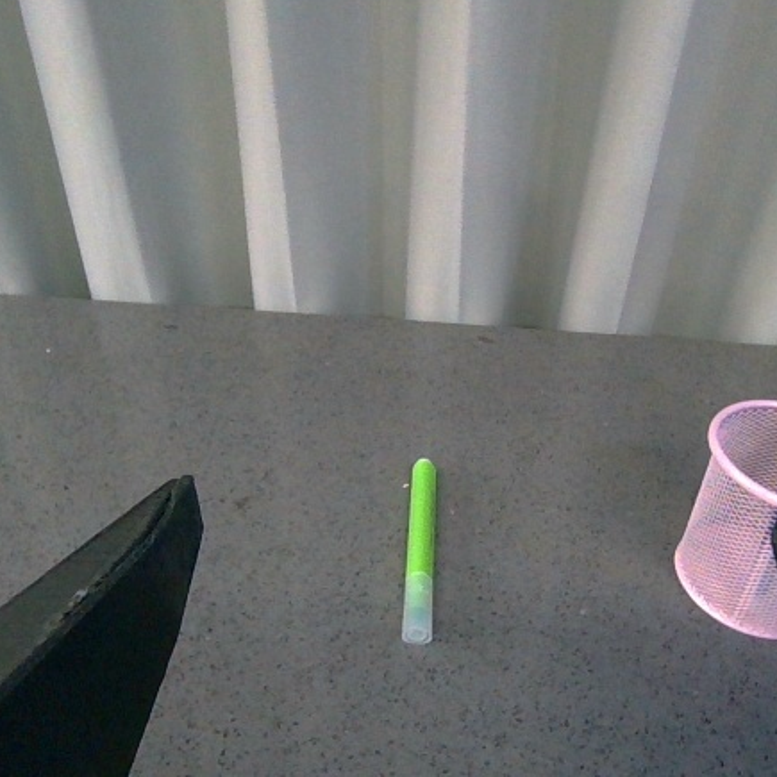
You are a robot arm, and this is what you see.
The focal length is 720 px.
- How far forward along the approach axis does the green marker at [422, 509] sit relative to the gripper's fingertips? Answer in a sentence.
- Looking down the gripper's axis, the fingertips are behind the green marker at [422, 509] by 26.0 centimeters.
